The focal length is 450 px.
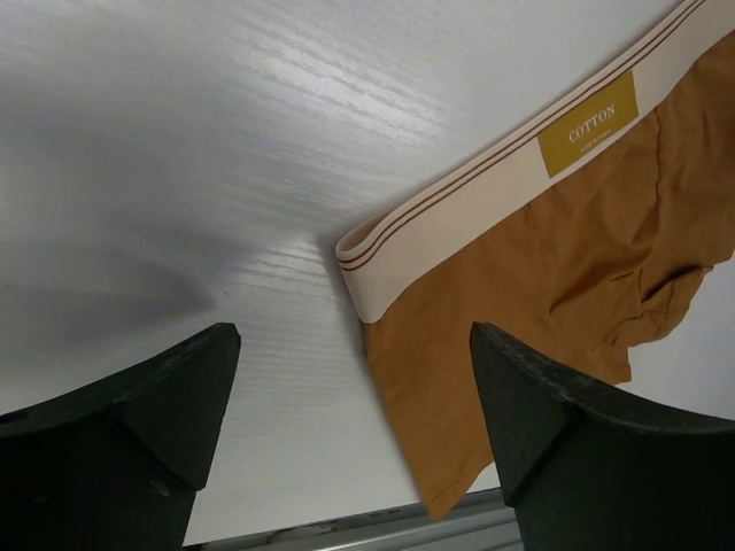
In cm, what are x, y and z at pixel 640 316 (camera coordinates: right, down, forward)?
(19.0, 2.4, 31.3)

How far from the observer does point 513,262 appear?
22.8 cm

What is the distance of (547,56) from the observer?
0.19m

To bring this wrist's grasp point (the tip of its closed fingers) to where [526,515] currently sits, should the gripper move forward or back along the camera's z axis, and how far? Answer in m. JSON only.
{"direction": "back", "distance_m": 0.049}

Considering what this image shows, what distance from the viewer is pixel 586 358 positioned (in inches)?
12.00

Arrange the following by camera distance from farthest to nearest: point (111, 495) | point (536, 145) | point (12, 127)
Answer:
point (536, 145) → point (12, 127) → point (111, 495)

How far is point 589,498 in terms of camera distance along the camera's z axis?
7.2cm

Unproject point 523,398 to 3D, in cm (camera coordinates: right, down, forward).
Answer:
(3.4, 2.7, 10.1)

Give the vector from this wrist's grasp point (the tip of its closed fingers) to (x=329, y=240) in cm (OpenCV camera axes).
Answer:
(-1.0, -3.2, 2.4)

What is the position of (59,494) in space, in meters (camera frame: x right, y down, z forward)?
(-0.046, 0.031, 0.066)

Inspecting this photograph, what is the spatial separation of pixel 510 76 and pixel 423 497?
0.776 feet

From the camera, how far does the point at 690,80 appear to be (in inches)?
9.44

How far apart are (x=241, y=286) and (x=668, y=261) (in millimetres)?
288

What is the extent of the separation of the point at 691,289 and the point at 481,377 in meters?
0.27

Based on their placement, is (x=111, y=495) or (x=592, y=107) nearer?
(x=111, y=495)

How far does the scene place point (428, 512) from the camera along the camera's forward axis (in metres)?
0.28

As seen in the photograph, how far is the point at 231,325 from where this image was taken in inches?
5.97

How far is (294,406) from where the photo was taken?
0.20 metres

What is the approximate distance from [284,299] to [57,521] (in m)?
0.11

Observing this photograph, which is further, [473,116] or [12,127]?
[473,116]

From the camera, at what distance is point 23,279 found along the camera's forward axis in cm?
12.8

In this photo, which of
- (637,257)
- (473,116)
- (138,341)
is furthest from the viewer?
(637,257)

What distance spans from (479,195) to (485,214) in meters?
0.01

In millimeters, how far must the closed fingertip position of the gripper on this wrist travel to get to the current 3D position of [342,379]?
64

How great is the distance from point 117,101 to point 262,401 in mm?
122

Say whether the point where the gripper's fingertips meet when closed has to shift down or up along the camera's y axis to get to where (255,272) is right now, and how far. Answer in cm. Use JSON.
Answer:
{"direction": "up", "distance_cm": 2.0}

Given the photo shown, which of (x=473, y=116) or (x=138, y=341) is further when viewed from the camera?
(x=473, y=116)
